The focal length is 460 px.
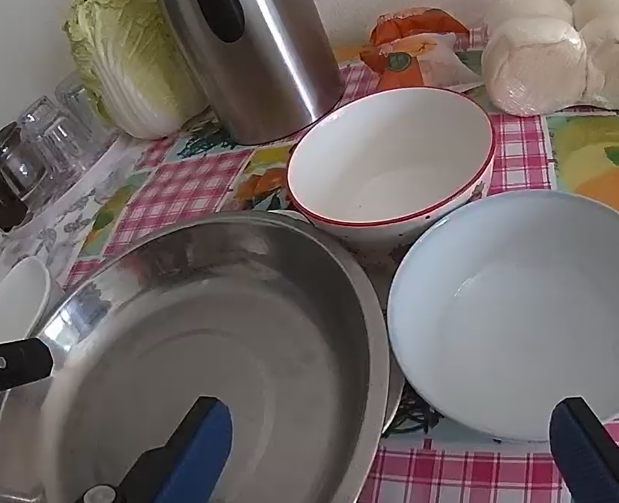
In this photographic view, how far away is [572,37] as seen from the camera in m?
0.246

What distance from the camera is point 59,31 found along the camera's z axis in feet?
1.927

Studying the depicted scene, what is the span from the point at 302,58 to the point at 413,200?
7.11 inches

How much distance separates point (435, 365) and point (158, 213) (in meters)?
0.301

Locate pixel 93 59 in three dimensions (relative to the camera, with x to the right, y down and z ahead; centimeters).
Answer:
(-22.2, -19.0, 39.5)

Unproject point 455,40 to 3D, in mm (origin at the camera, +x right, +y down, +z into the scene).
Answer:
(126, -196, 374)

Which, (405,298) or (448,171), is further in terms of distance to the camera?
(448,171)

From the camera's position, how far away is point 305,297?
226 millimetres

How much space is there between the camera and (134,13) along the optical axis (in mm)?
376

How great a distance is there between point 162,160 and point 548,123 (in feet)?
1.242

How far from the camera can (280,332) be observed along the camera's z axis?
0.225 metres

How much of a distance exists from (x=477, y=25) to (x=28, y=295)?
0.534 metres

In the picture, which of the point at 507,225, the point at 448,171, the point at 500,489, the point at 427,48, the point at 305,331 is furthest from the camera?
the point at 427,48

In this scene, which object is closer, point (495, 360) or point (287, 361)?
point (495, 360)

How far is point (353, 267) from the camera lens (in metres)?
0.197

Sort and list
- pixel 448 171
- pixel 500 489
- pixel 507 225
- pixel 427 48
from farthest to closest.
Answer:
pixel 427 48
pixel 448 171
pixel 507 225
pixel 500 489

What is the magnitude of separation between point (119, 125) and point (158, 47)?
109mm

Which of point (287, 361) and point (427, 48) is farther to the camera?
point (427, 48)

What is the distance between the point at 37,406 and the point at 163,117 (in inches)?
12.77

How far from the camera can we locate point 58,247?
45.8 cm

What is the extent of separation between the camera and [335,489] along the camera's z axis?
13.9 cm

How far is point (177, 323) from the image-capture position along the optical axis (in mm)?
257

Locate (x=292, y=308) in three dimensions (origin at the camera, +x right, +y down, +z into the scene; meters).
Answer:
(-0.009, 0.028, 0.228)
